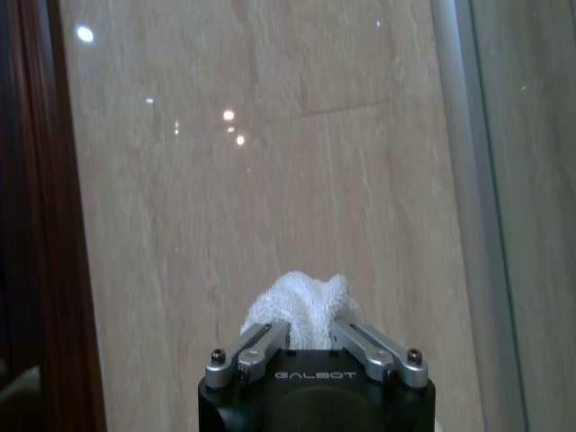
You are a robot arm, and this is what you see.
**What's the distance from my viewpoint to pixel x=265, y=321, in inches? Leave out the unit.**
6.9

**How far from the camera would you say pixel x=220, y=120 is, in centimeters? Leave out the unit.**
39.2

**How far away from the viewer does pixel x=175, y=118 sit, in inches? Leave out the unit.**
15.3

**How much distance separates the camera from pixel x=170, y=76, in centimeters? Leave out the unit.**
39.1

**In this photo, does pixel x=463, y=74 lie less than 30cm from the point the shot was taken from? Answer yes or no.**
no

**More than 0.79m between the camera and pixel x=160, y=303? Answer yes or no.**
no

